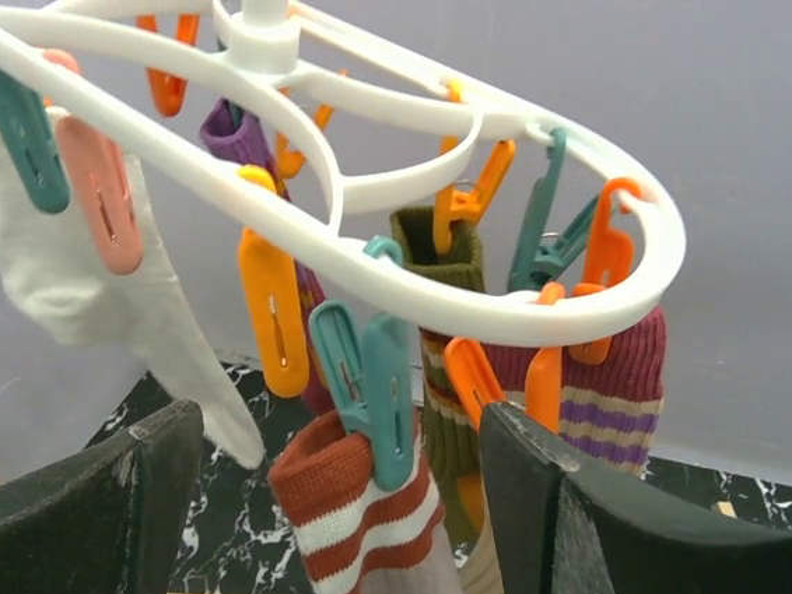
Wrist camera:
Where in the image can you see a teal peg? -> column 368, row 369
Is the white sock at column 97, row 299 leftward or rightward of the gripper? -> Left
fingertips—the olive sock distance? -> 125 millimeters
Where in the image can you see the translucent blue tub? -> I can't answer that: there isn't a translucent blue tub in the photo.
